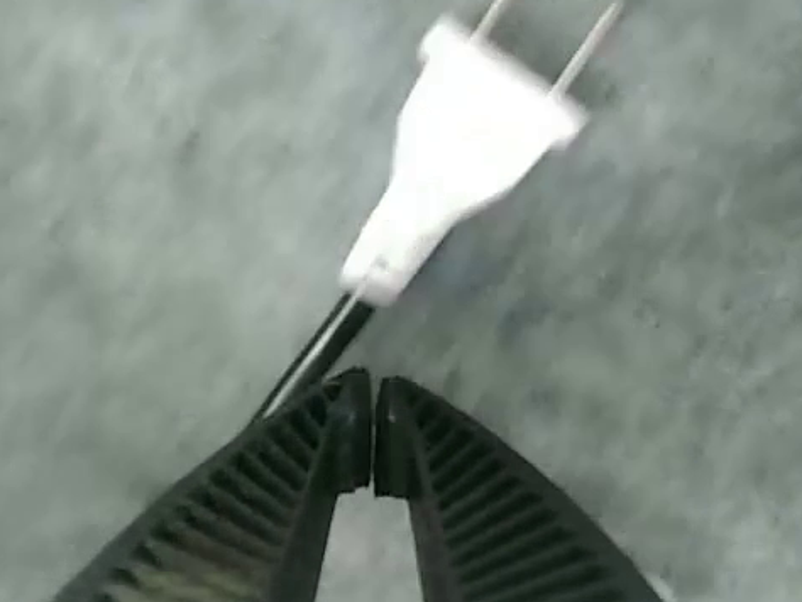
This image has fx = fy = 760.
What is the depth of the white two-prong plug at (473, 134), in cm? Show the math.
Physical size ≈ 2.1 cm
Edges: (401, 109), (540, 157)
Apparent size = √((540 − 401)² + (157 − 109)²) = 147 px
Distance = focal length × physical size / apparent size = 760 × 2.1 / 147 = 10.9 cm
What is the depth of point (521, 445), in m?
0.124
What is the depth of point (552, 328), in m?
0.120
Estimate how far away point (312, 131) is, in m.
0.116
